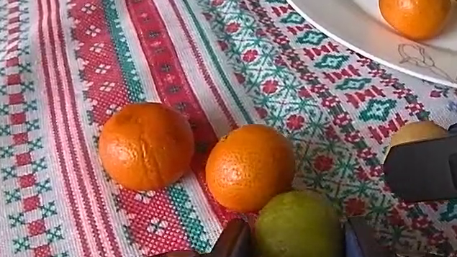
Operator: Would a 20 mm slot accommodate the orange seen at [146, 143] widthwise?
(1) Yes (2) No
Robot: (2) No
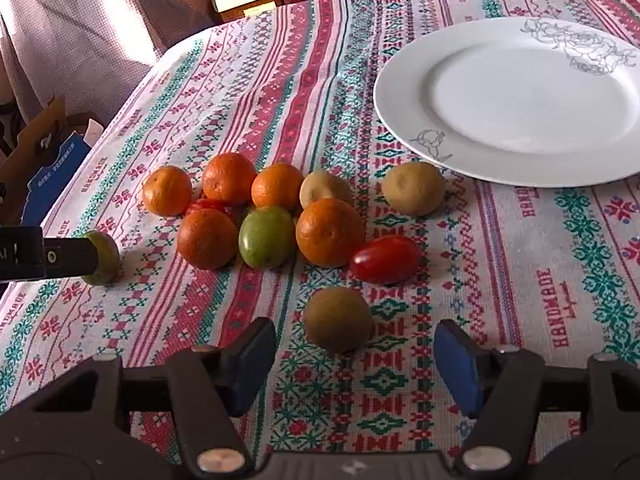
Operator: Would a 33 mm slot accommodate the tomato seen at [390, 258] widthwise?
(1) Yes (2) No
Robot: (1) Yes
